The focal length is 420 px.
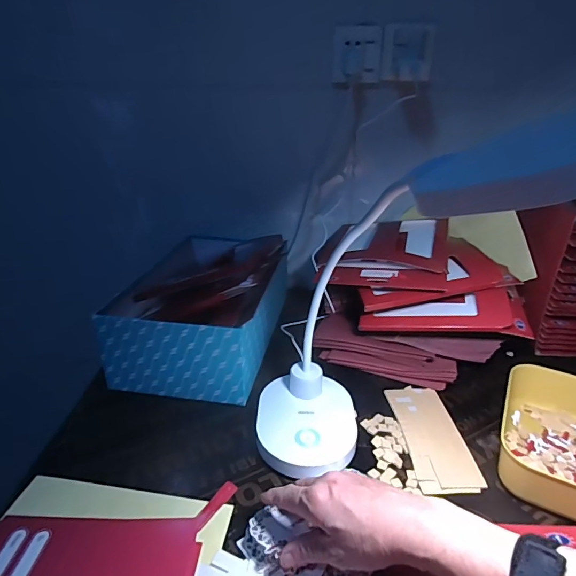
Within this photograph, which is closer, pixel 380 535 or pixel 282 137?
pixel 380 535

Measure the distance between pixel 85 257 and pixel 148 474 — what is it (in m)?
0.444

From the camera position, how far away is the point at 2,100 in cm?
61.7

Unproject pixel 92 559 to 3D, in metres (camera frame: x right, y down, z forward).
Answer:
(-0.170, 0.235, 0.364)

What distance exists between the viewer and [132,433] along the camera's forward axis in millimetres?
524

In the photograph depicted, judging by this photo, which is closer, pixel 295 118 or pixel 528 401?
pixel 528 401

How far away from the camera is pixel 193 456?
0.484m

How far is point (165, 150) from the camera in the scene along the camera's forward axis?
813 mm

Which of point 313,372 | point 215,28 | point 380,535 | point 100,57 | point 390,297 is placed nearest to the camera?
point 380,535

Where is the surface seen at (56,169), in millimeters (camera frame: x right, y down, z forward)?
(-382, -197, 694)

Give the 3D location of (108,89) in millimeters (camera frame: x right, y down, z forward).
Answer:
(-311, -344, 728)

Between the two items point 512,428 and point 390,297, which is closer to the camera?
point 512,428

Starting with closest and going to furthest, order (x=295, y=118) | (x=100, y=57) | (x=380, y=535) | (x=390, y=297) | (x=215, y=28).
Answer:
(x=380, y=535) < (x=390, y=297) < (x=100, y=57) < (x=215, y=28) < (x=295, y=118)

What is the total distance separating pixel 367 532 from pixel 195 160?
730mm

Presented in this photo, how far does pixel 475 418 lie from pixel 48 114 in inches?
30.73

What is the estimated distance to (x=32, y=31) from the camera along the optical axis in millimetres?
631

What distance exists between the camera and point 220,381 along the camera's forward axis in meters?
0.552

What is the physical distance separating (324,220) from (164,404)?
1.556ft

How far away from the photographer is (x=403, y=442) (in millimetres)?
502

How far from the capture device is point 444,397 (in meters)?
0.584

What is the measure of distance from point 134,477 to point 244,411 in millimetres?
149

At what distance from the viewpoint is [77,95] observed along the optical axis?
27.38 inches

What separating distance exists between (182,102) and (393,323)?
1.876ft
